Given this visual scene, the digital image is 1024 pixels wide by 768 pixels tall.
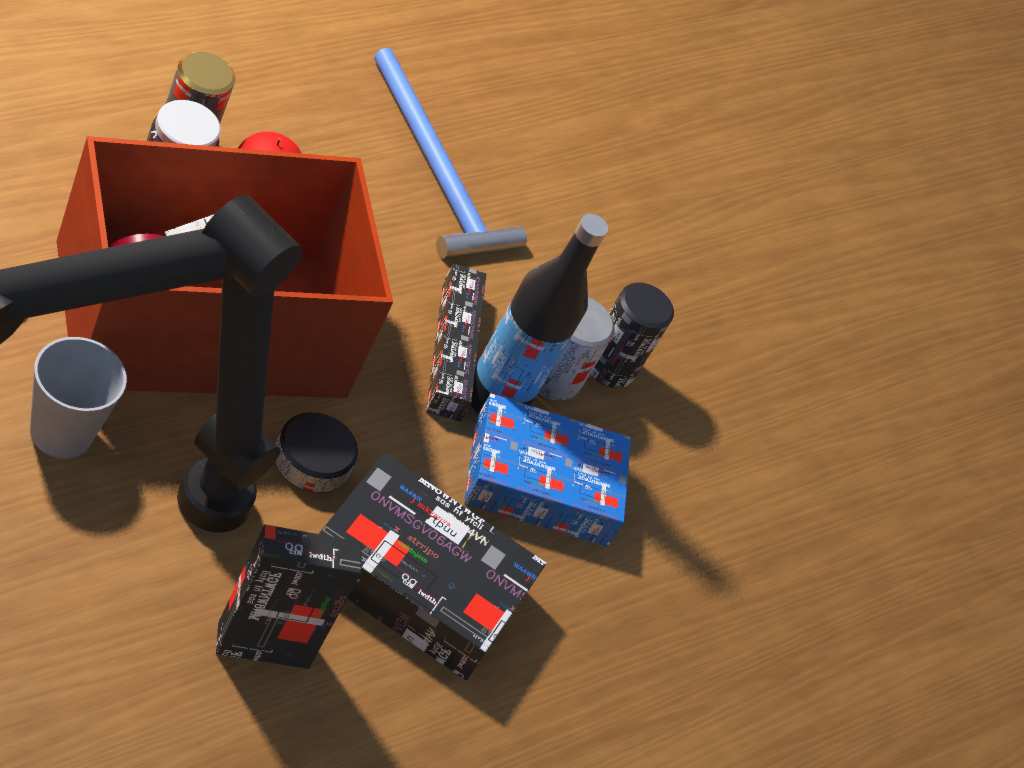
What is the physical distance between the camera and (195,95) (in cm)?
245.1

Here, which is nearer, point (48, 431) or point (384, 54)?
point (48, 431)

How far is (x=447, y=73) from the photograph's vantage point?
2.785 metres

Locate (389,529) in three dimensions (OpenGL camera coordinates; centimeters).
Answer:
(-12.5, -14.9, -224.5)

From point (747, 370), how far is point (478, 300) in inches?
14.14

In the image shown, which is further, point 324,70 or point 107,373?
point 324,70

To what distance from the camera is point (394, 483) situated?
228.3 cm

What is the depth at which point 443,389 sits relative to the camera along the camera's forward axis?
241.3 centimetres

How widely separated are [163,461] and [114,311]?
17.4cm

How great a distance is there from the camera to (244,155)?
234.2cm

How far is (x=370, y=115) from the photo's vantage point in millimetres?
2690

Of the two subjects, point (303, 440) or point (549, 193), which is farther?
point (549, 193)

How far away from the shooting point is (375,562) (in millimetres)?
2214

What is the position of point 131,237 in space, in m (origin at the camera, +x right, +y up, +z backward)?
(-0.402, 0.155, -2.322)

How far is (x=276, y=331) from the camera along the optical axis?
2.283m

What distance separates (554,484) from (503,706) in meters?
0.263

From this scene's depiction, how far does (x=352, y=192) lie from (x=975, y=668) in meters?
0.882
